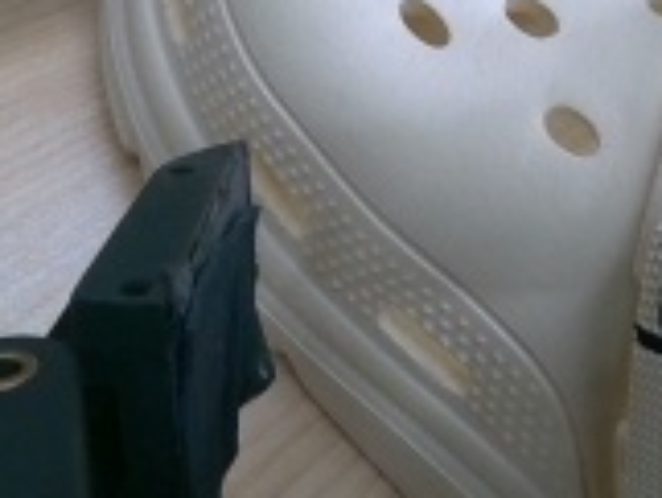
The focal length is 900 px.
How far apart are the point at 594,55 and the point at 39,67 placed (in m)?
0.110

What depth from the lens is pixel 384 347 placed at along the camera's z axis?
14.4cm

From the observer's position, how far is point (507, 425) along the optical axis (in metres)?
0.136

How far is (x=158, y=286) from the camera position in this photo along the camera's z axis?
7.5cm

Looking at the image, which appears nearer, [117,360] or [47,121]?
[117,360]

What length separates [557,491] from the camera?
137 mm

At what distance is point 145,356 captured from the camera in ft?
0.241

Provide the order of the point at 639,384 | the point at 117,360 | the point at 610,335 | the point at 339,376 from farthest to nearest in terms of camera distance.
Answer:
the point at 339,376 → the point at 610,335 → the point at 639,384 → the point at 117,360

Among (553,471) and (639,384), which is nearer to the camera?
(639,384)

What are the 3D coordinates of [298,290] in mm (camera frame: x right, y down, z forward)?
(-5, 7, 147)

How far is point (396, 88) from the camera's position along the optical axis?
0.424 ft

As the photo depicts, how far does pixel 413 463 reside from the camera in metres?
0.158

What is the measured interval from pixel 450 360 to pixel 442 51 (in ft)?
0.153

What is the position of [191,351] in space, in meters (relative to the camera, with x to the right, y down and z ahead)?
(-0.012, 0.009, 0.077)

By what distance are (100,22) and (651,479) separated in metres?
0.125

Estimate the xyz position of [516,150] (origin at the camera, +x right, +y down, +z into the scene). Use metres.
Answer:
(0.026, -0.014, 0.125)

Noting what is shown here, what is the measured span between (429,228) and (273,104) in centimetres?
3.1

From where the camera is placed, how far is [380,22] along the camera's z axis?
131mm

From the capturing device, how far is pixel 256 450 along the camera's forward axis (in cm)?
17.0

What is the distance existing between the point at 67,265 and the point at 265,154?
0.174 ft

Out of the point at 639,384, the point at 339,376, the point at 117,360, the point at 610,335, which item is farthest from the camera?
the point at 339,376

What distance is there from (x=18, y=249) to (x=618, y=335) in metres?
0.108

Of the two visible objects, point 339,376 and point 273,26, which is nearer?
point 273,26
